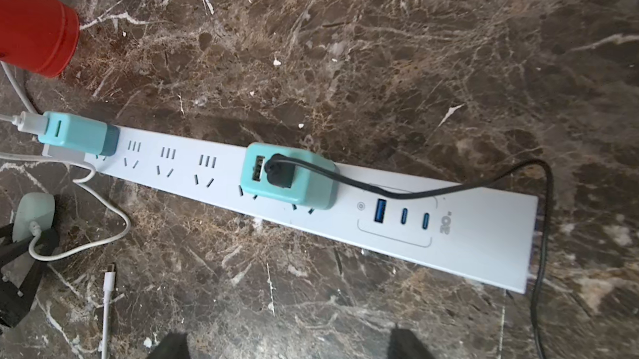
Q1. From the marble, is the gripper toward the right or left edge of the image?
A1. left

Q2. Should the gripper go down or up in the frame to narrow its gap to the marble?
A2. up

